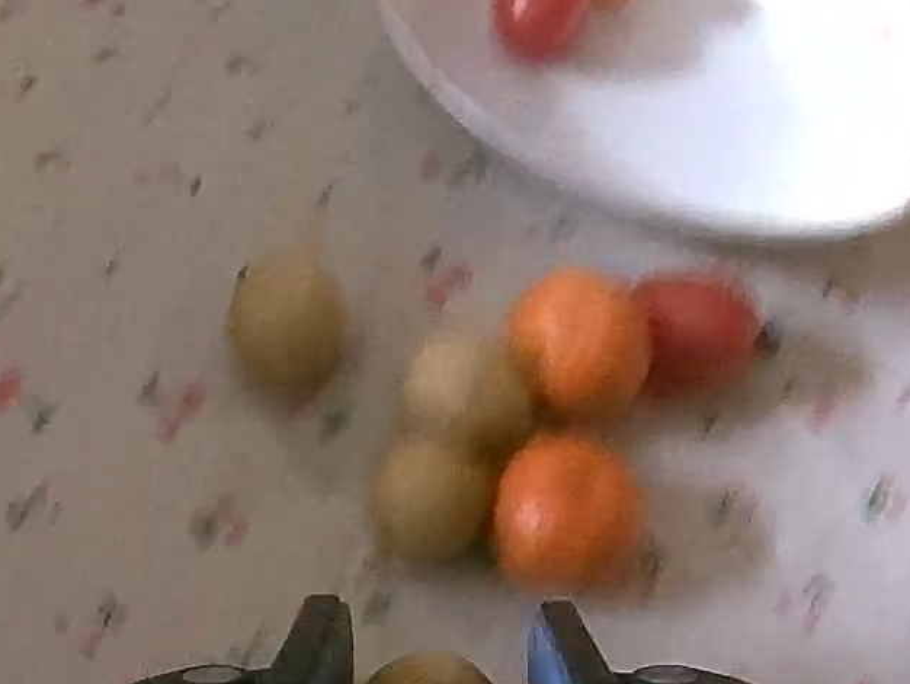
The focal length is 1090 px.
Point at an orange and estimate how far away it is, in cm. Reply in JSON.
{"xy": [567, 520], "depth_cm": 22.1}
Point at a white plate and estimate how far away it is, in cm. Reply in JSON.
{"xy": [769, 92], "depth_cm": 33.9}
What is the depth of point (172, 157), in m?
0.29
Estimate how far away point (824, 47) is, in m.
0.35
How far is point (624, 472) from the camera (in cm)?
23.3
